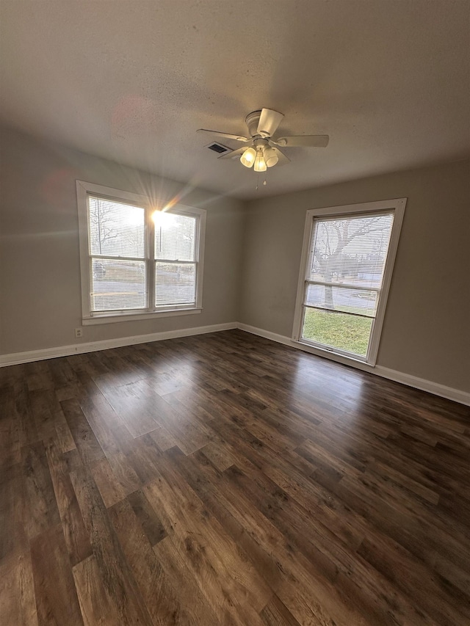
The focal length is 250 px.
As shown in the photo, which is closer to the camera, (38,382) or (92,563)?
(92,563)

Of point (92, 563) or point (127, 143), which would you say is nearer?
point (92, 563)

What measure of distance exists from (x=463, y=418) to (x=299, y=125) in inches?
129

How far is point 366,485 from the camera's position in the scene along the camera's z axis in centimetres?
165

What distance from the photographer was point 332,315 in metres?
3.91

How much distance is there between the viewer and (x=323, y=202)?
381cm

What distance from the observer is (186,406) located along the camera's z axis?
7.83 ft

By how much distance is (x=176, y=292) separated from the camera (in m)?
4.41

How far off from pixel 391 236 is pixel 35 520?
13.6ft

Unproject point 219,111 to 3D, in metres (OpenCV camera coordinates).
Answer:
(-0.13, -1.68, 2.05)

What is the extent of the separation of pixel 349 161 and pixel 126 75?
2.37 metres

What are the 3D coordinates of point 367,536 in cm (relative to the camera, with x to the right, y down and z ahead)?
(72, 121, 133)

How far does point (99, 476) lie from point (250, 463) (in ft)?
3.26

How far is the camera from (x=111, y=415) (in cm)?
218

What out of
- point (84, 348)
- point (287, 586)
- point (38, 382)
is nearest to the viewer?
point (287, 586)

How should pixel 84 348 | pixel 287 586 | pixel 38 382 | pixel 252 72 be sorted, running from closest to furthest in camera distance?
pixel 287 586, pixel 252 72, pixel 38 382, pixel 84 348

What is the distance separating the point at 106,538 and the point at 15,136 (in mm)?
3793

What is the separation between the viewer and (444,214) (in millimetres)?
2779

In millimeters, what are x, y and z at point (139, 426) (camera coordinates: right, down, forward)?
(-799, 950, 2064)

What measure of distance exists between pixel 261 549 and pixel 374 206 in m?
3.72

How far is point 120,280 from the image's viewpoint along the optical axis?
371cm

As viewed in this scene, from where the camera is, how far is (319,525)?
54.0 inches

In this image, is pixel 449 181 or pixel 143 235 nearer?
pixel 449 181
